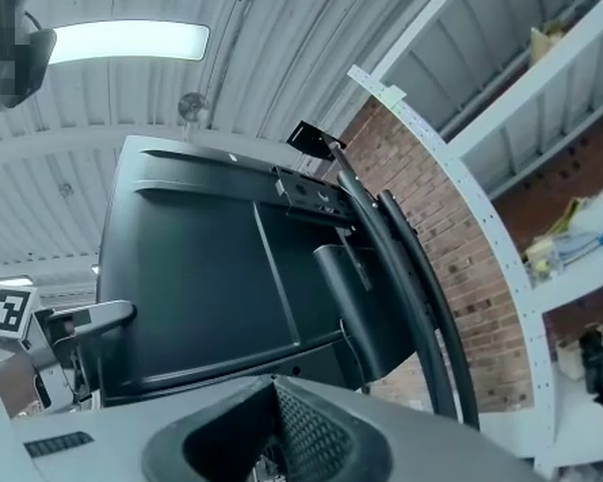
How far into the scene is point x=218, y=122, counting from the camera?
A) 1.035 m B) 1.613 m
B

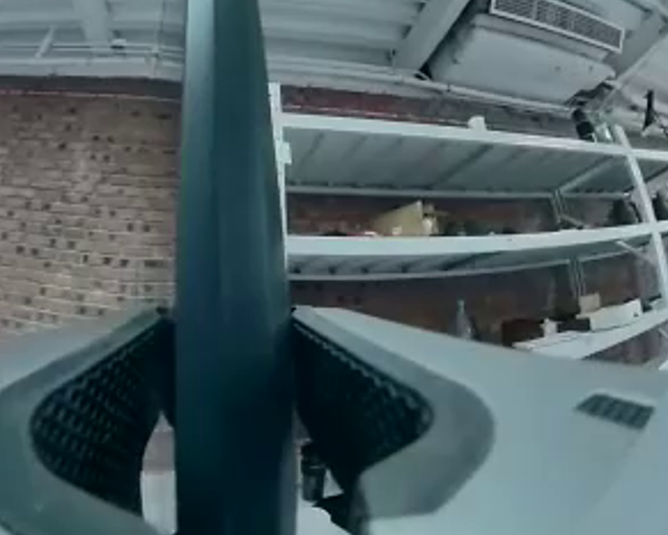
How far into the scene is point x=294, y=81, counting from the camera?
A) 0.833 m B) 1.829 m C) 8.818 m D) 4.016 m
B

